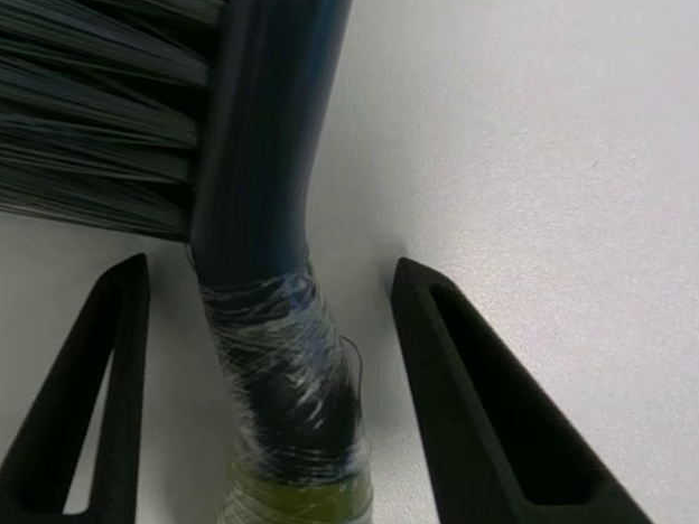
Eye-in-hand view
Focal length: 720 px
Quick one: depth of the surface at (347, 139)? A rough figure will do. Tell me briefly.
The depth is 0.12 m.
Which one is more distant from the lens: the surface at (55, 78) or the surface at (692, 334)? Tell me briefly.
The surface at (692, 334), I'd say.
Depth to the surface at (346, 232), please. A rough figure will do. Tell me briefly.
Approximately 0.13 m.
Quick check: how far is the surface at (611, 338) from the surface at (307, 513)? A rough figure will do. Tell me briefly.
That's roughly 0.07 m.
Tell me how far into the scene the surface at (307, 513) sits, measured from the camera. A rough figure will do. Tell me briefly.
0.11 m or so.
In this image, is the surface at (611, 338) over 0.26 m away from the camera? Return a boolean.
False
